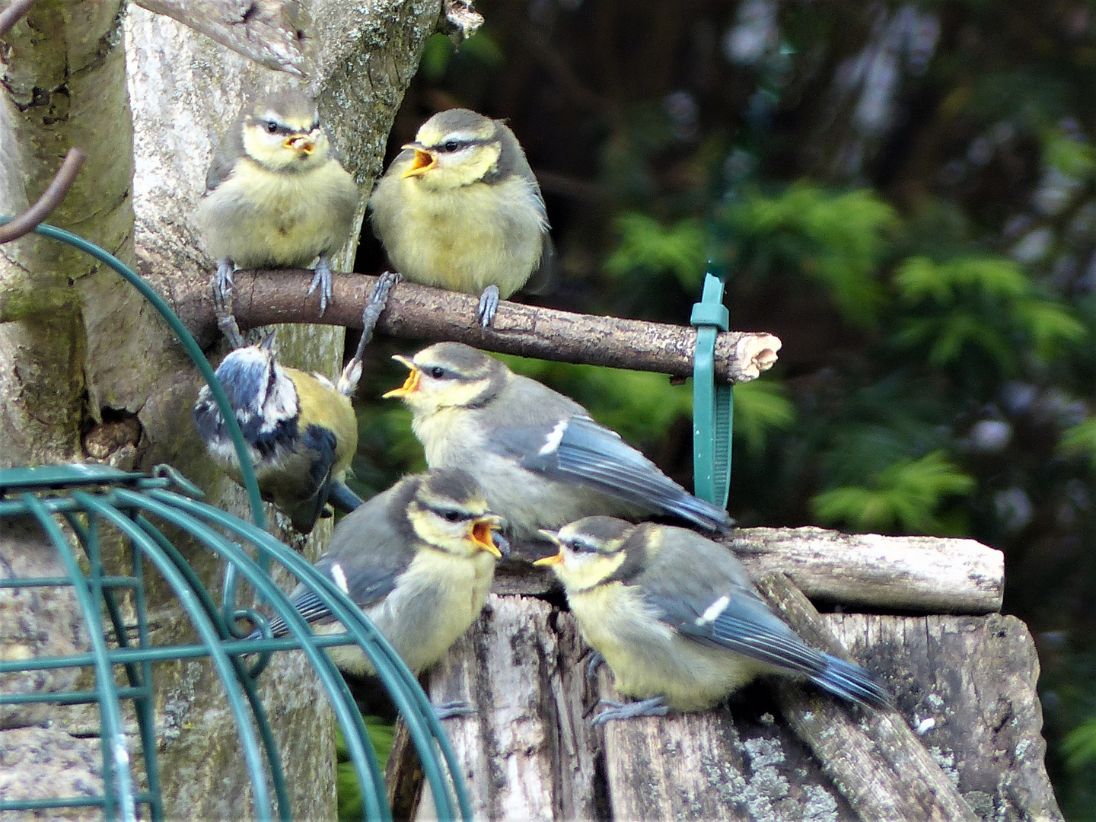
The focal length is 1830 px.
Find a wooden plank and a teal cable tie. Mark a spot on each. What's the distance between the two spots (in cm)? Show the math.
Wooden plank: at (841, 571), depth ≈ 52.6 cm
Teal cable tie: at (712, 397), depth ≈ 52.6 cm
Gap across the image ≈ 6.2 cm
Depth gap = 52.6 - 52.6 = 0.0 cm
Straight-line distance = √(gap across the image² + depth gap²) = √(6.2² + 0.0²) = 6.2 cm
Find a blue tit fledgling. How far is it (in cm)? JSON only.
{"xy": [683, 618], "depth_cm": 48.1}
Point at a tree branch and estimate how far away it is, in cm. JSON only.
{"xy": [463, 323], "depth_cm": 56.8}
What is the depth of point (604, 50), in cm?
85.2
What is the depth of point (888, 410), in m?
0.76
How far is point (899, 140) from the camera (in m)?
0.85
